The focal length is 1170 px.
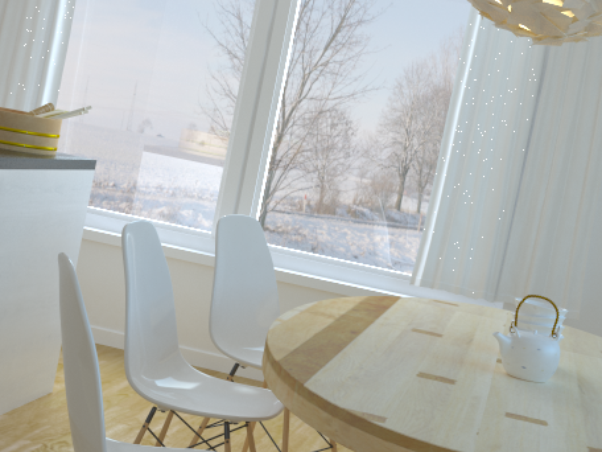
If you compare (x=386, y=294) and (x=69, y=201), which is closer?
(x=69, y=201)

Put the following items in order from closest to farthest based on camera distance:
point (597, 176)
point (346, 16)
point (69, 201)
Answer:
1. point (69, 201)
2. point (597, 176)
3. point (346, 16)

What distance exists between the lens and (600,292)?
5.36 meters

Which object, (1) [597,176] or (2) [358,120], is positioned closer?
(1) [597,176]

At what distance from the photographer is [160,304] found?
341 centimetres

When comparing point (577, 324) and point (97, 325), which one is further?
point (97, 325)

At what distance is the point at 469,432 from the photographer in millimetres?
2263

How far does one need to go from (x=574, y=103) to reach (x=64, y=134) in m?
2.54

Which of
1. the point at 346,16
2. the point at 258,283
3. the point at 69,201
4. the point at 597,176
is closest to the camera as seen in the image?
the point at 258,283

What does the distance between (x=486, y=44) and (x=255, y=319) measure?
201 cm

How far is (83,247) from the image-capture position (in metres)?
5.86

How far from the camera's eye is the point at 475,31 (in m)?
5.35

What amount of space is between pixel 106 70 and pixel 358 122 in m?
1.31

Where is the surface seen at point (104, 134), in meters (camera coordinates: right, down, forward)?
(-0.98, -0.46, 5.91)

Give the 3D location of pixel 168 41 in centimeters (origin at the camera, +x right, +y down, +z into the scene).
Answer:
(-66, -92, 582)

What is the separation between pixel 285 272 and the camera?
5.60m

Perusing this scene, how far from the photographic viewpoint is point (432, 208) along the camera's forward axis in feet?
17.9

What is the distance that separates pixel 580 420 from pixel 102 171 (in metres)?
3.79

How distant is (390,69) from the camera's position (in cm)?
560

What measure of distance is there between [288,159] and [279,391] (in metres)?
3.26

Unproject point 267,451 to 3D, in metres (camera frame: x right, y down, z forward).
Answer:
(-0.13, 0.85, 4.53)

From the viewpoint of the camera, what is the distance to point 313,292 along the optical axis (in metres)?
5.63

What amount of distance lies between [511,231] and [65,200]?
2.04m
